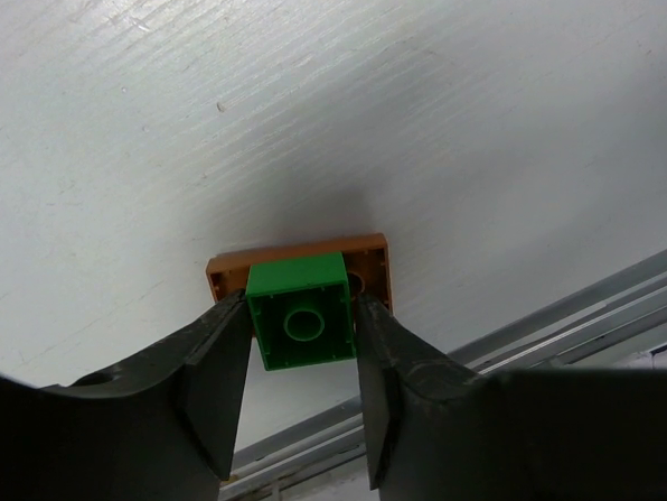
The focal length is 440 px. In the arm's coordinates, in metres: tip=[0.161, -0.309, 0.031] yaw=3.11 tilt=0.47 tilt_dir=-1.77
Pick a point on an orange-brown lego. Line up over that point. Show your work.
Orange-brown lego: pixel (365, 253)
Going straight down, the gripper lands at: (302, 301)
Gap right in the picture ≈ 0.023 m
Gap up in the picture ≈ 0.012 m
Picture right, in the arm's axes = (cos(yaw), sin(yaw)) = (cos(3.11), sin(3.11)) = (-1.000, 0.032)
Picture up, in the arm's axes = (-sin(yaw), cos(yaw)) = (-0.032, -1.000)
Move = gap right · picture right + gap up · picture up = 0.023 · (-1.000, 0.032) + 0.012 · (-0.032, -1.000) = (-0.023, -0.011) m
Target = tip + move = (0.161, -0.309) + (-0.023, -0.011) = (0.138, -0.320) m
Length of the move = √((-0.023)² + (-0.011)²) = 0.025 m
Lined up to begin with (within 0.02 m)? 0.025 ≥ 0.02, so no
